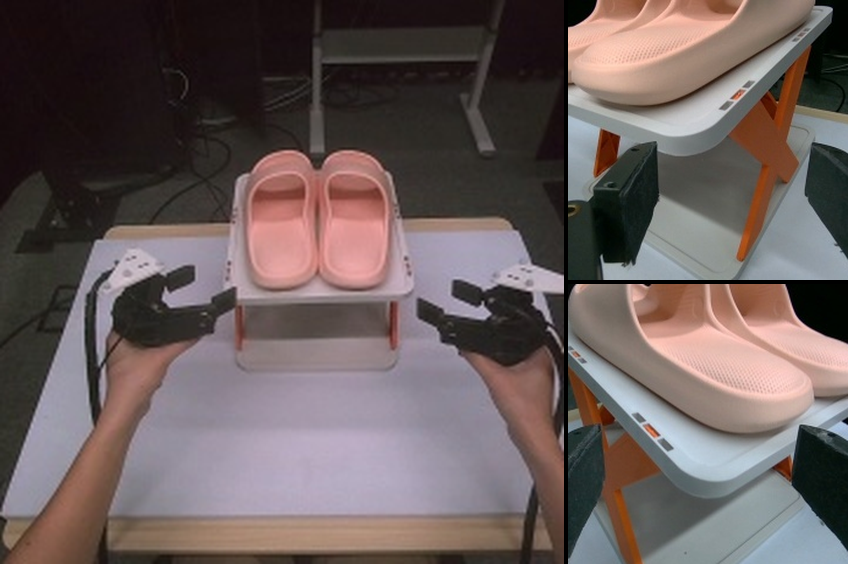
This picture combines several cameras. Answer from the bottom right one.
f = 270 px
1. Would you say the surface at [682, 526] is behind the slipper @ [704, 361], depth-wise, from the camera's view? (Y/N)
Y
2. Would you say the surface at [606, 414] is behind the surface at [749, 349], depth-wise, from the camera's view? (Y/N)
Y
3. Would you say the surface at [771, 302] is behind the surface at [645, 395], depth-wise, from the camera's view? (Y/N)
Y
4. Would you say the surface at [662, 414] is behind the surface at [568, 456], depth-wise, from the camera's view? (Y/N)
Y
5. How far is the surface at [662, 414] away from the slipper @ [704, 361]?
About 41 millimetres
